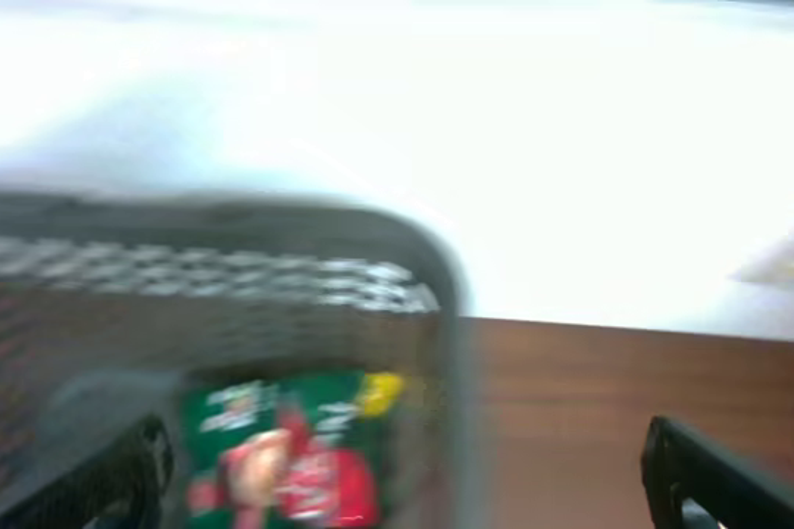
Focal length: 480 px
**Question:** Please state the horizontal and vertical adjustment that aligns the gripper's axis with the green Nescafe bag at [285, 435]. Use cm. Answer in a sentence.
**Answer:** In the tool frame, pointing the fingers straight at the green Nescafe bag at [285, 435] calls for a shift of 11.2 cm to the left and 25.1 cm down.

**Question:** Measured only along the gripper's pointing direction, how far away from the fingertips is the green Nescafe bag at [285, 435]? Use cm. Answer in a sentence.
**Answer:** The fingertips would come level with the green Nescafe bag at [285, 435] after a forward move of 25.6 cm.

